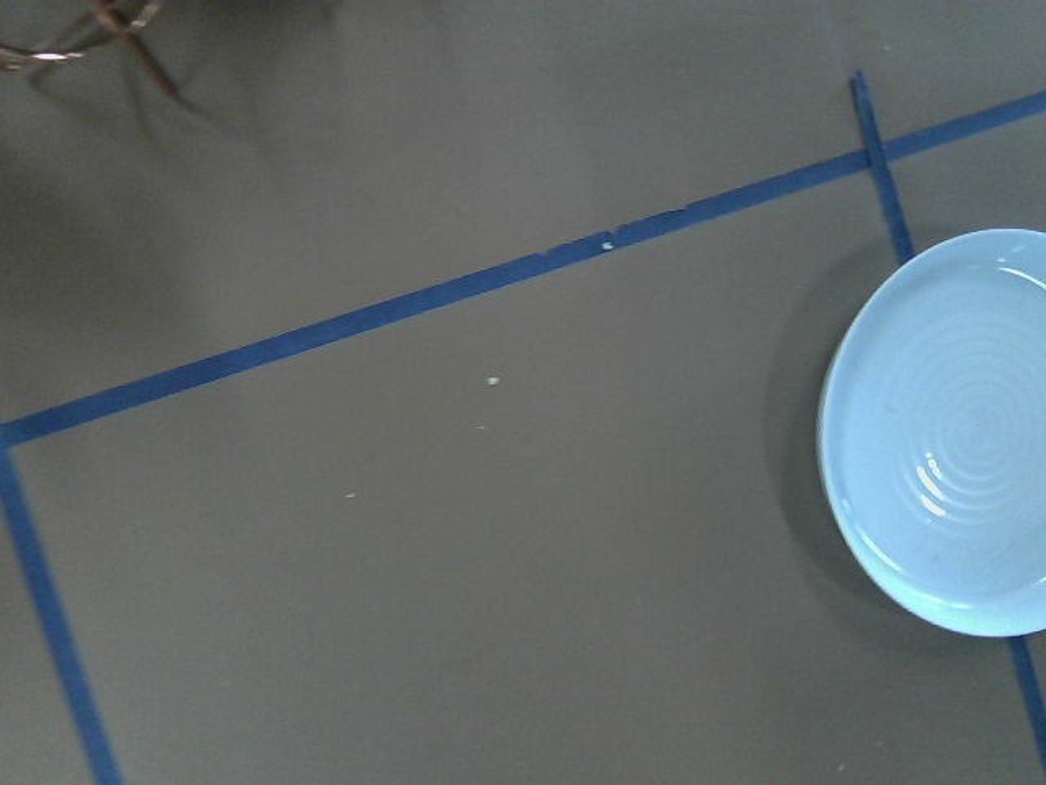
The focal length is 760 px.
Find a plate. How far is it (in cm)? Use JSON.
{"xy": [932, 421], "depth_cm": 36.0}
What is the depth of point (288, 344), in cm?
32.2
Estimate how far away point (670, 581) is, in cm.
34.7
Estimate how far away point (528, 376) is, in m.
0.337
